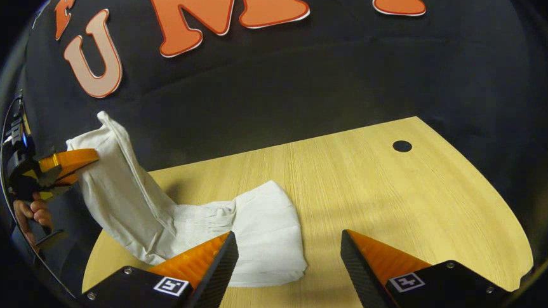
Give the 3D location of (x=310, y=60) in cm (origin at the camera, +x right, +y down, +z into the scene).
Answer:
(8.1, -24.3, 41.3)

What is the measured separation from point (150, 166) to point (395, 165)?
807mm

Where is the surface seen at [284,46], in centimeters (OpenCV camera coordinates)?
(2.0, -26.8, 39.2)

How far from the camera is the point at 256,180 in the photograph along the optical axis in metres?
0.538

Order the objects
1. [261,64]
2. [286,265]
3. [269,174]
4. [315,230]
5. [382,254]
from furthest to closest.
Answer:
1. [269,174]
2. [261,64]
3. [315,230]
4. [286,265]
5. [382,254]

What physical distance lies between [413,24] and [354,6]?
16.2 centimetres

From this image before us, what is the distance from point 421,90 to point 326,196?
1.413ft

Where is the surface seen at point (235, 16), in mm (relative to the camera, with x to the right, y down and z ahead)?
(-88, -330, 336)

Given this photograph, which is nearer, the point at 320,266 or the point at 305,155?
the point at 320,266

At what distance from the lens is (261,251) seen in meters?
0.302

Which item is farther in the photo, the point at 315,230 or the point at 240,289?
the point at 315,230

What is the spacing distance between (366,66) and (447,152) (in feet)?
1.052

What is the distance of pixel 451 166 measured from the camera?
1.101 ft

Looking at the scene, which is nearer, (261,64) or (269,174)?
(261,64)

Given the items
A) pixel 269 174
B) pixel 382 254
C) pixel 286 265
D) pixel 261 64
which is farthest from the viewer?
pixel 269 174

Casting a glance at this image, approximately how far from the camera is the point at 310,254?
0.311 metres

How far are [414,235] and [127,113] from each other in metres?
0.807

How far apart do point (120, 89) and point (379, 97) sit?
73.9cm

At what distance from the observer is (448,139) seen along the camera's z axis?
0.525 metres

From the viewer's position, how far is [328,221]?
36.1 cm

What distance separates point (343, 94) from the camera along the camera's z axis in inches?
18.79

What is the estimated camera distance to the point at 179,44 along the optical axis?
1.229ft

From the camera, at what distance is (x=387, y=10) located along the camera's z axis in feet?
0.967
